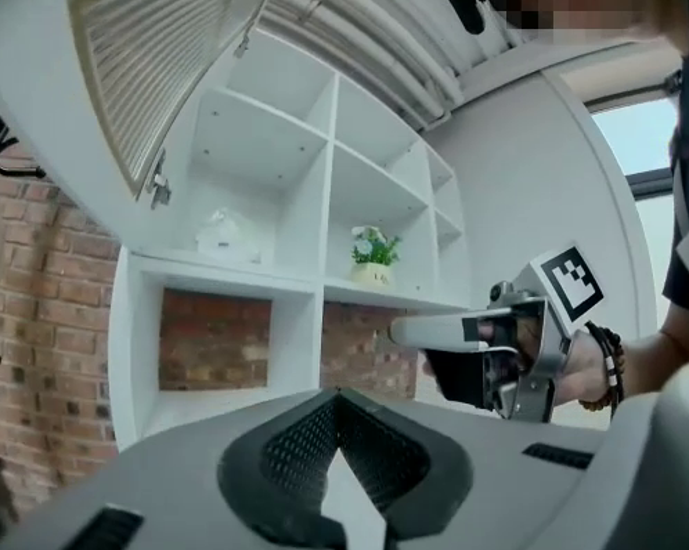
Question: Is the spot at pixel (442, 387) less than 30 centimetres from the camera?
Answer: Yes

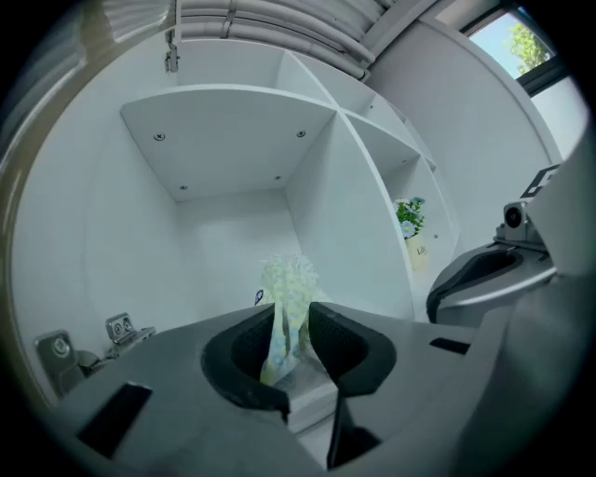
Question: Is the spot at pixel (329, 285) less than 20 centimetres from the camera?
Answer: No

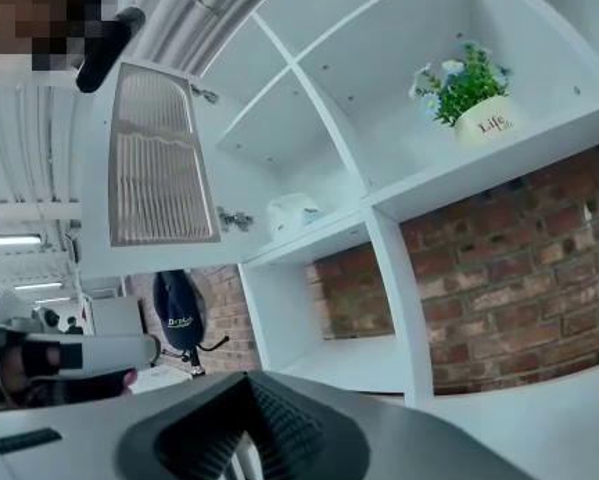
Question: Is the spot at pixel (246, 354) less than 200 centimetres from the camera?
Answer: Yes

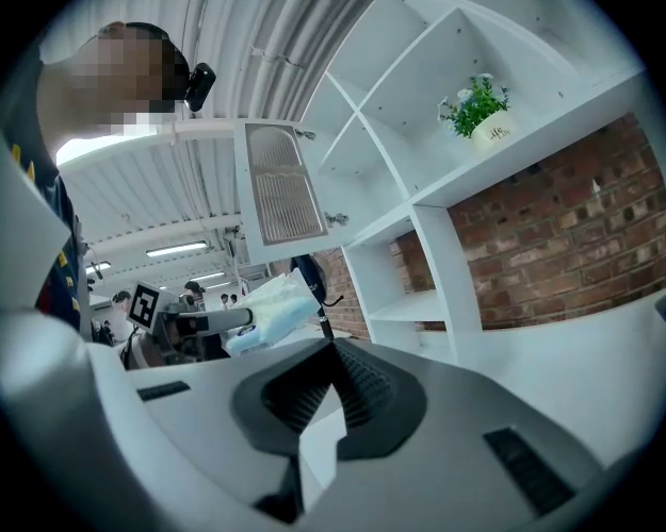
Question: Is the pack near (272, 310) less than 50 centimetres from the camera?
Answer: Yes

